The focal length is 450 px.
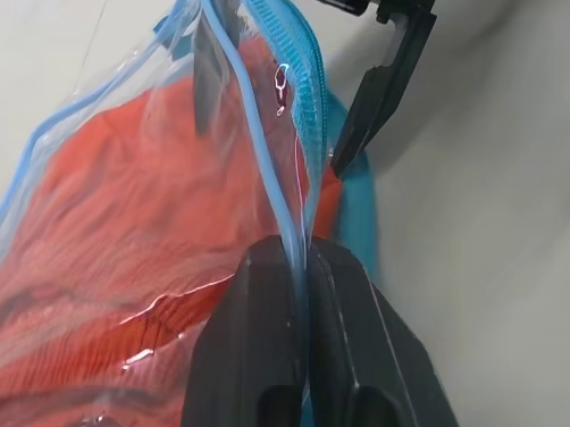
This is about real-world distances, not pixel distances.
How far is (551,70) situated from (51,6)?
0.366 metres

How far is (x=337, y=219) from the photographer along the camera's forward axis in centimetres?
18.0

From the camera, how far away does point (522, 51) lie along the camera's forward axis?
0.657ft

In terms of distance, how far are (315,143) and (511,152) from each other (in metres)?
0.117

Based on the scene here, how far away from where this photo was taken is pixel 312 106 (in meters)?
0.102

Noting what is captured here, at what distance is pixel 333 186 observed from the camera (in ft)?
0.592

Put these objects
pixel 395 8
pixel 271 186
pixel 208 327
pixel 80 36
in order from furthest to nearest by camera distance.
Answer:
1. pixel 80 36
2. pixel 395 8
3. pixel 271 186
4. pixel 208 327

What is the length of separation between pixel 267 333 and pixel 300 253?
24 millimetres

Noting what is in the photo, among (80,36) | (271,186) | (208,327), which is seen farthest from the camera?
(80,36)

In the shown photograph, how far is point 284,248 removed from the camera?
0.083 meters

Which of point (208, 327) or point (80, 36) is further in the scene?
point (80, 36)

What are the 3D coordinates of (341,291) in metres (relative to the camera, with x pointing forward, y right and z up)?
(0.070, 0.009, -0.012)

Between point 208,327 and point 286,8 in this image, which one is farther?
point 286,8

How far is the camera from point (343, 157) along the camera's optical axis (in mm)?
182

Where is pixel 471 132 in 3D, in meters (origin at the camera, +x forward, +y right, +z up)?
(0.193, 0.079, 0.034)

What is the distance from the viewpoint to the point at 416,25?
17.3cm

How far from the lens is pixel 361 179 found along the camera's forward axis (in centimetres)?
18.9

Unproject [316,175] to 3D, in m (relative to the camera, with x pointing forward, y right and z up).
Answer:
(0.097, 0.007, 0.008)

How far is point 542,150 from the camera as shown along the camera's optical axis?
0.578 ft

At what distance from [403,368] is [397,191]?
0.140 metres

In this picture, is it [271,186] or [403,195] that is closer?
[271,186]

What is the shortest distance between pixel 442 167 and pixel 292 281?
13.8cm
